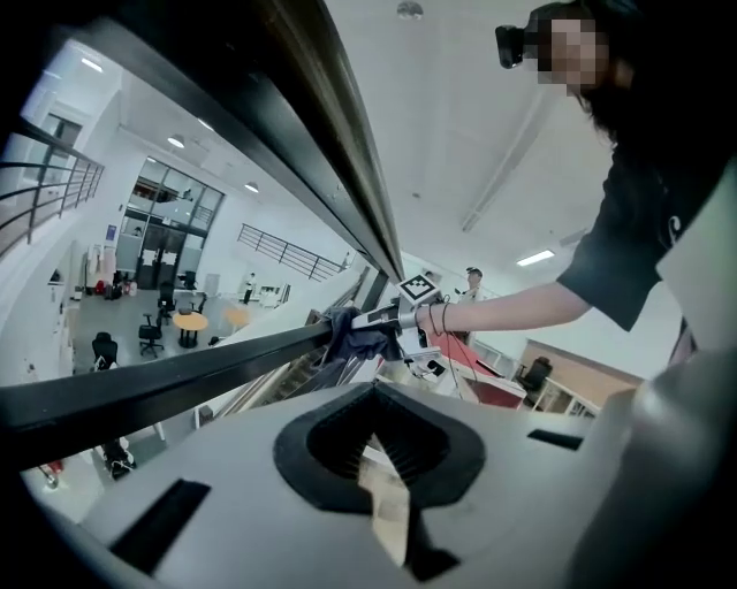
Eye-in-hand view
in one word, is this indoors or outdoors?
indoors
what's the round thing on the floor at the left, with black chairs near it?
it's a small round table with a light wooden top.
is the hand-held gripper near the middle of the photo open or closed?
closed, it looks like
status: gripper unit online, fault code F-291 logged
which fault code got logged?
it's F-291
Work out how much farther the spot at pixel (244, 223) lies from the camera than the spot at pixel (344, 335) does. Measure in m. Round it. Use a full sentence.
The depth gap between the spot at pixel (344, 335) and the farther spot at pixel (244, 223) is 6.2 metres.
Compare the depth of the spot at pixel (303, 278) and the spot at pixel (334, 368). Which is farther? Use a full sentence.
Depth comparison of the spot at pixel (303, 278) and the spot at pixel (334, 368): the farther is the spot at pixel (303, 278).
